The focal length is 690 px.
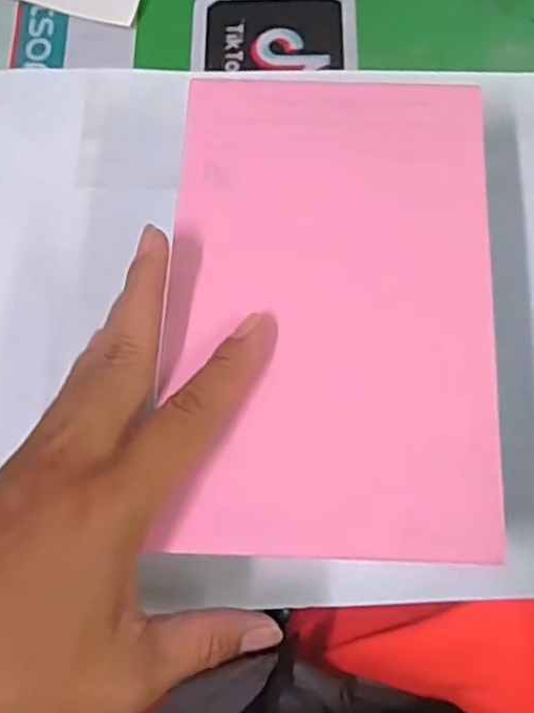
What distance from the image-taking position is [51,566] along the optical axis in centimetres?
23.2

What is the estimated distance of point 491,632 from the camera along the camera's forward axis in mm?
465

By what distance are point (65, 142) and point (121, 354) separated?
17.3 centimetres

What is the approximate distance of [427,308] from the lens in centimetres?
28.8

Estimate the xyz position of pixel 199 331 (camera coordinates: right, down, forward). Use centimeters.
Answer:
(-2.7, -1.1, 28.5)

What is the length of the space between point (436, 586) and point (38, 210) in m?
0.272

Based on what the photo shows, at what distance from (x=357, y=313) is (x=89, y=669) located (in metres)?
0.165

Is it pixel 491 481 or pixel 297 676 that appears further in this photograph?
pixel 297 676

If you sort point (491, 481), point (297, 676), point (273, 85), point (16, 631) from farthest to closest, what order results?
point (297, 676)
point (273, 85)
point (491, 481)
point (16, 631)

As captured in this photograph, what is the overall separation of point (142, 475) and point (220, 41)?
10.76 inches

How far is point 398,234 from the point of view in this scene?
0.298m

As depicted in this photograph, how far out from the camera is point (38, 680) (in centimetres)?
22.9

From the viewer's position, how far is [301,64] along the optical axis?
1.287ft

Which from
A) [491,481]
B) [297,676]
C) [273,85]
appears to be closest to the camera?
[491,481]

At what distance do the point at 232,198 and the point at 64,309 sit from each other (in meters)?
0.109

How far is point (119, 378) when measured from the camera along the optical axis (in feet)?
0.852

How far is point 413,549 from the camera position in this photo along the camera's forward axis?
10.09 inches

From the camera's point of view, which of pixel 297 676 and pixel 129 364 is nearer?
pixel 129 364

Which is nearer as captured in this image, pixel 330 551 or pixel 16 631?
pixel 16 631

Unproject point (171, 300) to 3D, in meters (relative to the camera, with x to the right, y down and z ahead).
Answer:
(-0.039, -0.024, 0.290)

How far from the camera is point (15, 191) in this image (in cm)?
37.0

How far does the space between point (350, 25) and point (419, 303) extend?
0.662ft

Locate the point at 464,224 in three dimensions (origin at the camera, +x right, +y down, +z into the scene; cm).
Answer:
(8.6, -5.8, 29.2)
